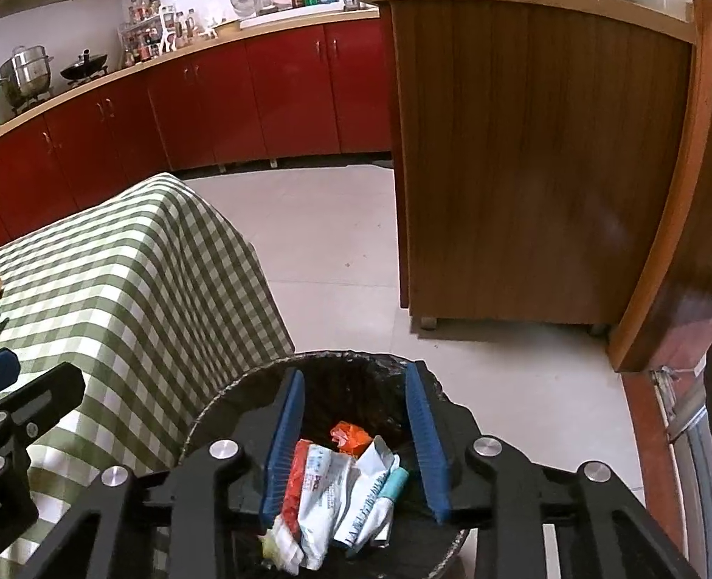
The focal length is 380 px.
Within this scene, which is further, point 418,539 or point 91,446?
point 418,539

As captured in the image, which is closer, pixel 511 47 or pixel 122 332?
pixel 122 332

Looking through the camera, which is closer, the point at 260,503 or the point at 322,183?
the point at 260,503

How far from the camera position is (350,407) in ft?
1.062

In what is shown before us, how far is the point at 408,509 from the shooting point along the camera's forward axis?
0.842 ft

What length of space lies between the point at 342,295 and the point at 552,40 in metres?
0.839

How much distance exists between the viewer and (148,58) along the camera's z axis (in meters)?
1.697

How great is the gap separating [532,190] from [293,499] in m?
0.611

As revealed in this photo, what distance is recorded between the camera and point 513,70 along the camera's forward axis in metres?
0.475

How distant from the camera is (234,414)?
0.959ft

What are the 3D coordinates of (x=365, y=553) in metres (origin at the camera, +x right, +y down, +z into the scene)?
(0.008, 0.200, 0.231)

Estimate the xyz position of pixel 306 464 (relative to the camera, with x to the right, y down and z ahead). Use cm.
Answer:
(-3.8, 13.6, 26.7)

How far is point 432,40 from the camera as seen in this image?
18.62 inches

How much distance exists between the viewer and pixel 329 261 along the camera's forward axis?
1.210 meters

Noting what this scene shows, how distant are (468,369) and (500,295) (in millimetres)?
184

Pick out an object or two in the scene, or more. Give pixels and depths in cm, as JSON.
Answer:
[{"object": "black bin", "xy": [227, 412], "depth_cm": 28.9}]

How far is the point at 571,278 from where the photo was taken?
706 millimetres

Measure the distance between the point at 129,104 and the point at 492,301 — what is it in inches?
75.54
